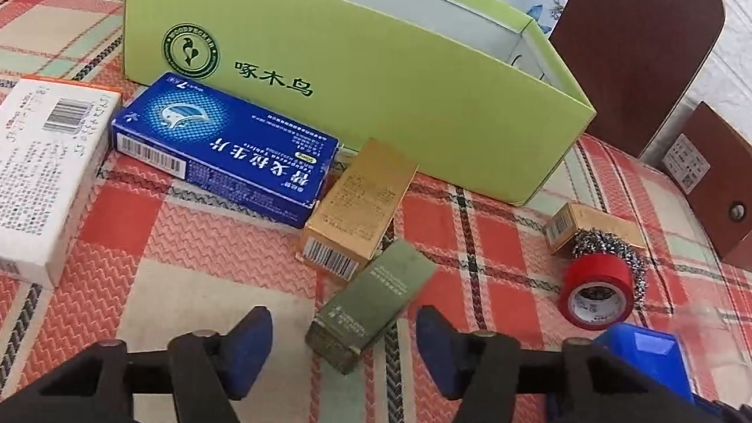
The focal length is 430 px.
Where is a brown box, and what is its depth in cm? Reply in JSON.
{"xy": [342, 234], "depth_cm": 18.4}
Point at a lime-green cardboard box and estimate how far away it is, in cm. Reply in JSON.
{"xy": [345, 37], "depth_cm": 20.9}
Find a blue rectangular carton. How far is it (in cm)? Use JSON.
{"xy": [213, 139], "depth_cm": 20.3}
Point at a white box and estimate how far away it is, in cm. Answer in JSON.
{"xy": [9, 210], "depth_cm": 13.9}
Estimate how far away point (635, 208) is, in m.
0.34
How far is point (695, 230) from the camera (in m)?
0.37
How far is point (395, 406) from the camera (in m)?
0.16
